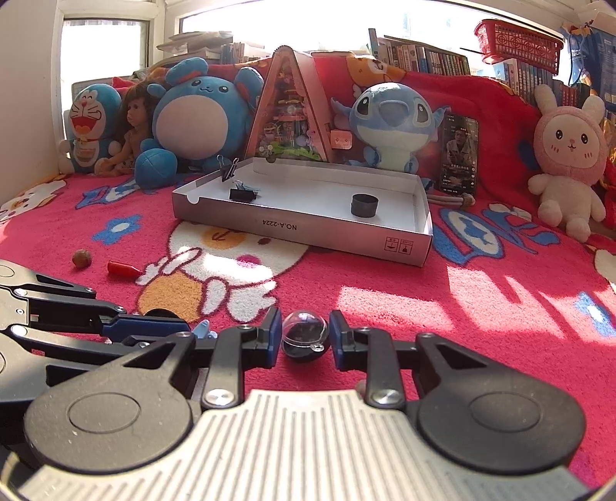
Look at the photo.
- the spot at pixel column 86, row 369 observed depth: 75 mm
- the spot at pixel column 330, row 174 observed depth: 477 mm
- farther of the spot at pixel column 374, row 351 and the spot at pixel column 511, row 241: the spot at pixel column 511, row 241
